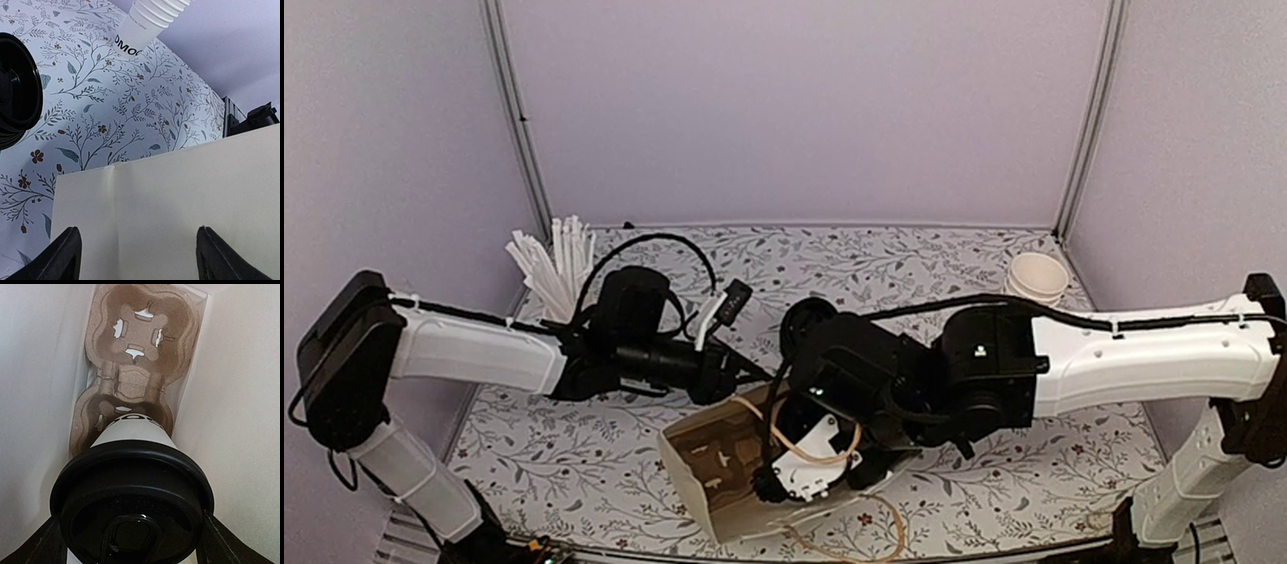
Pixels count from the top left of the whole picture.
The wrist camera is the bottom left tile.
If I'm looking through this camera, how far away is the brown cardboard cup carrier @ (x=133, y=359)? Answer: 0.175 meters
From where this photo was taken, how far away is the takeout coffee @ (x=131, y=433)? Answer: 0.118 meters
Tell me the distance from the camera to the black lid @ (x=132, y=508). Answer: 0.076 meters
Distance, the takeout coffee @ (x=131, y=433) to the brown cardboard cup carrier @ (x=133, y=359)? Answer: 0.086 meters
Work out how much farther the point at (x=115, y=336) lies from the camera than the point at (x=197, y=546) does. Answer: 0.078 meters
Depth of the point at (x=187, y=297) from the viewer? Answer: 0.162 meters
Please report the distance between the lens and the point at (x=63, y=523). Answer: 0.077 meters
